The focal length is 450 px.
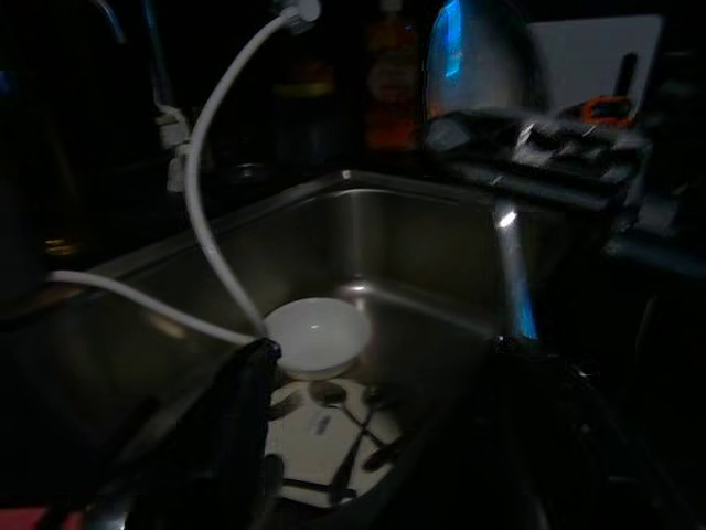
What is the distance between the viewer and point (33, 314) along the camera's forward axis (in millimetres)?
387

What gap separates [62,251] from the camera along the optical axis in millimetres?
451

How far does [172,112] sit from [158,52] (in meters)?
0.064

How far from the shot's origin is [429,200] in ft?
2.038

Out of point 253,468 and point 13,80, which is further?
point 13,80

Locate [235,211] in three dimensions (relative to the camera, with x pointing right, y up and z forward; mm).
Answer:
(-151, 62, 559)

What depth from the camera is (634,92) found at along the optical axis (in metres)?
0.644

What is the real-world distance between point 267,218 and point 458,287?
28.6 cm

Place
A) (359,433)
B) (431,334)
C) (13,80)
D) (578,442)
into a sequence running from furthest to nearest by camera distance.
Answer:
1. (431,334)
2. (359,433)
3. (13,80)
4. (578,442)

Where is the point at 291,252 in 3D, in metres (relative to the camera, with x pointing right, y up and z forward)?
(-0.088, 0.012, 0.615)

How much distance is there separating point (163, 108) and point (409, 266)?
15.34 inches

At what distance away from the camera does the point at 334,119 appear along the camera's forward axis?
698mm

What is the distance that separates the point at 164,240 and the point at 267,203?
145 mm

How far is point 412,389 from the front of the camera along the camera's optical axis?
0.556 metres

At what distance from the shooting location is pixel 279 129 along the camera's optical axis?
0.675 meters

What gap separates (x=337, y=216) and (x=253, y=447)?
1.886 ft

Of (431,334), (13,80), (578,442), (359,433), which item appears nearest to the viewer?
(578,442)

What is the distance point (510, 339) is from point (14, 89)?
46.1 centimetres

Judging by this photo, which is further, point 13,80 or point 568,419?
point 13,80

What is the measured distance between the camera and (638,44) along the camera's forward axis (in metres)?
0.626

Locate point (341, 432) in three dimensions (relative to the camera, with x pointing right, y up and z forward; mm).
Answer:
(-15, -195, 501)

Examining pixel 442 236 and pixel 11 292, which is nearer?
pixel 11 292

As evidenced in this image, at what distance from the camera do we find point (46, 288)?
41.6 cm
